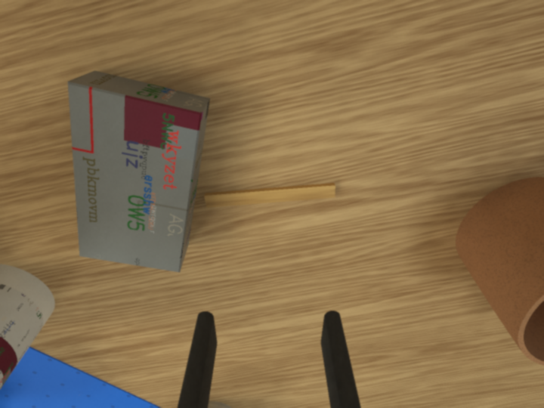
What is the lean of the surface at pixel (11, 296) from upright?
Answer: Around 0 degrees.
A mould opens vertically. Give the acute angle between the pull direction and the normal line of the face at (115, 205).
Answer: Around 0 degrees.
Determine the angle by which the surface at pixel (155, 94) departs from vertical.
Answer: Around 0 degrees.
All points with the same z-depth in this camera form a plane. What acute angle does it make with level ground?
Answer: Around 31 degrees.
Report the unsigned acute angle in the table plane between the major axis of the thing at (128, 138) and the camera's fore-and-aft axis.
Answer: Around 16 degrees.
